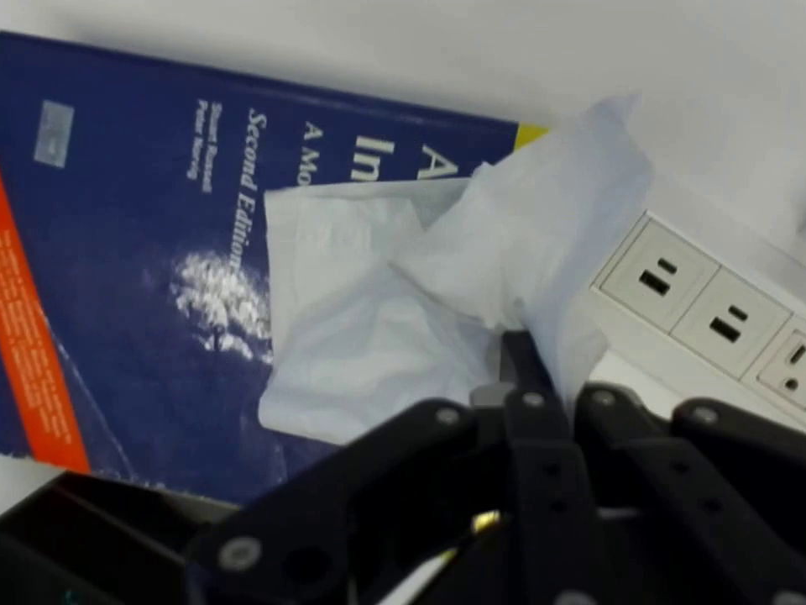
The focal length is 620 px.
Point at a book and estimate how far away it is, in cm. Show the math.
Location: (139, 148)
Edge pixels: (193, 494), (268, 79)
Span in pixels = √((268 - 193)² + (494 - 79)²) = 422 px
Physical span ≈ 17.7 cm
Distance = focal length × physical span / span in pixels = 620 × 17.7 / 422 = 26.0 cm
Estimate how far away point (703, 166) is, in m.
0.272
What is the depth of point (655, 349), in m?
0.284
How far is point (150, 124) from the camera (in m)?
0.248
